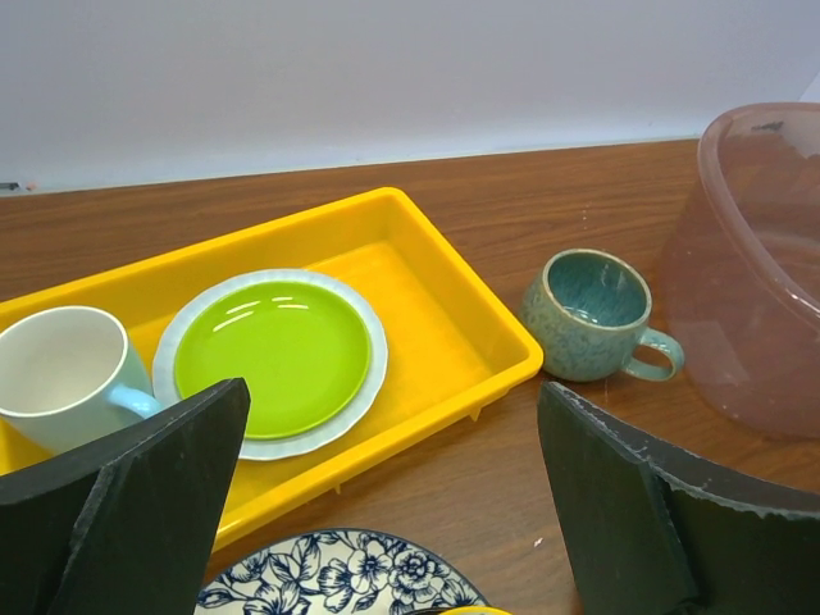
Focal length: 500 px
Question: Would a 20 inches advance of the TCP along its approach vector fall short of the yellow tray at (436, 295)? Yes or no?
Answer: No

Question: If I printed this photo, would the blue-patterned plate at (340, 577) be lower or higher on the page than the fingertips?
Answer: In the photo, the blue-patterned plate at (340, 577) appears lower than the fingertips.

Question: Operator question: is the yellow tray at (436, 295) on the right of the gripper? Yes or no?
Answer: Yes

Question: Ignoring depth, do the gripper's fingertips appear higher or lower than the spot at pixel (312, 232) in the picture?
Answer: The gripper's fingertips are lower in the picture.

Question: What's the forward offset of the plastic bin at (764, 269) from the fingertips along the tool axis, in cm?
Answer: Around 16.6 centimetres to go.

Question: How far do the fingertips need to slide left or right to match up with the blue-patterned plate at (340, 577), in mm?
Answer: 38 millimetres left or so.

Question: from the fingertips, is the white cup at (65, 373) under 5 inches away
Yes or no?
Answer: No

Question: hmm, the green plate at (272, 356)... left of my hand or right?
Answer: The green plate at (272, 356)? left.

